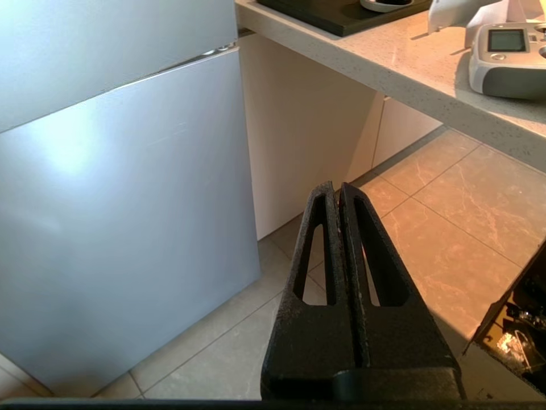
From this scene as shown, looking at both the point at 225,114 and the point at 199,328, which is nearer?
the point at 225,114

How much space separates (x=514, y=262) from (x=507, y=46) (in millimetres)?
1033

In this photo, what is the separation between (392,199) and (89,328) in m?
1.130

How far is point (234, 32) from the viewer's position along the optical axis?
0.683 metres

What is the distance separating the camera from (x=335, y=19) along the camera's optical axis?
604mm

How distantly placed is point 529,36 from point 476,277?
94.5 cm

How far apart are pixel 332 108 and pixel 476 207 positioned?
0.771 metres

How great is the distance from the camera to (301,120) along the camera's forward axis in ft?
3.417

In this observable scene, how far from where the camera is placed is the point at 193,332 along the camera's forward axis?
44.14 inches

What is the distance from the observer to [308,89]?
3.235 ft

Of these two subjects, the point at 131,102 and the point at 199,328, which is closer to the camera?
the point at 131,102

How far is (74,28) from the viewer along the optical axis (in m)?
0.532

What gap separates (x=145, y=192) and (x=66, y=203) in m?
0.137

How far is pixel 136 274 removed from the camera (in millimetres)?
855

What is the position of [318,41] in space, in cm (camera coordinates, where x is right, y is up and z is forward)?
(7.4, 26.6, 59.1)

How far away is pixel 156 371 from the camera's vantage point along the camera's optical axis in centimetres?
104.8

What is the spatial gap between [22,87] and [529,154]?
0.670 metres

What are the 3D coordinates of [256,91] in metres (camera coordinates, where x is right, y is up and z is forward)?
(-0.037, 0.271, 0.886)

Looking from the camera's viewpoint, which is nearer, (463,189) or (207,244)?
(207,244)

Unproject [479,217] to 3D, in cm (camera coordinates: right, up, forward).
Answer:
(81.2, -4.8, 137.0)

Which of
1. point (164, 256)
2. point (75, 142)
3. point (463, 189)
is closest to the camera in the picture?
point (75, 142)

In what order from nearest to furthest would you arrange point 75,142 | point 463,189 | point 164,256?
point 75,142 < point 164,256 < point 463,189

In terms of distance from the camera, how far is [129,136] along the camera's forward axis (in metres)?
0.667
